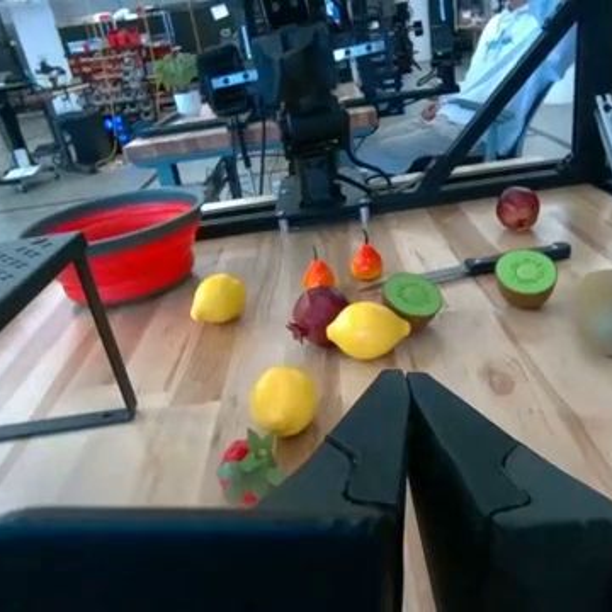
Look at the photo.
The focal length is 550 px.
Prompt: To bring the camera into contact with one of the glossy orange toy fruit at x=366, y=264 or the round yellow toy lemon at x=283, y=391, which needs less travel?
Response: The round yellow toy lemon

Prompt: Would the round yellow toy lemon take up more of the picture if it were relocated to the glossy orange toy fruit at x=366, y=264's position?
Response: No

